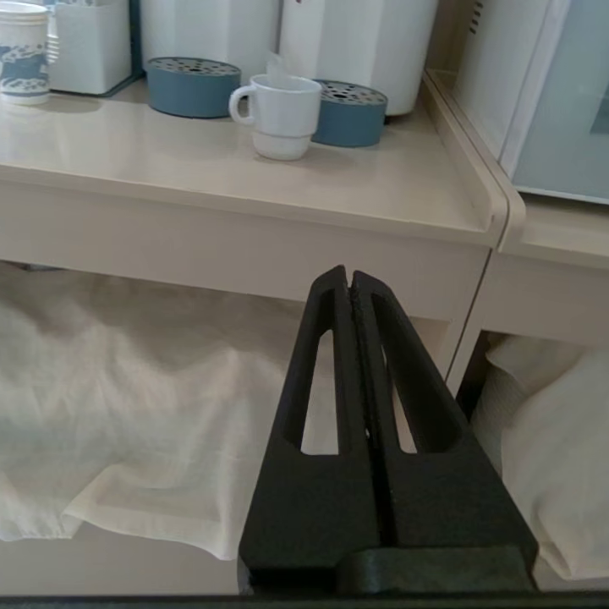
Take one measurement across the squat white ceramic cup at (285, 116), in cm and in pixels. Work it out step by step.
True size ≈ 8.6 cm
Edges: (242, 86), (313, 135)
Size in the image = √((313 - 242)² + (135 - 86)²) = 86 px
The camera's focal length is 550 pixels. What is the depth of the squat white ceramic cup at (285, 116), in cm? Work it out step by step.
Distance from the camera = focal length × true size / size in the image = 550 × 8.6 / 86 = 55.0 cm
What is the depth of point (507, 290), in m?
0.528
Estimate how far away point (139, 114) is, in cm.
66.4
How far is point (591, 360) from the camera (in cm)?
68.9
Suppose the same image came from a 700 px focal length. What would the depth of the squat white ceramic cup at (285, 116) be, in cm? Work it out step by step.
Distance from the camera = focal length × true size / size in the image = 700 × 8.6 / 86 = 70.0 cm
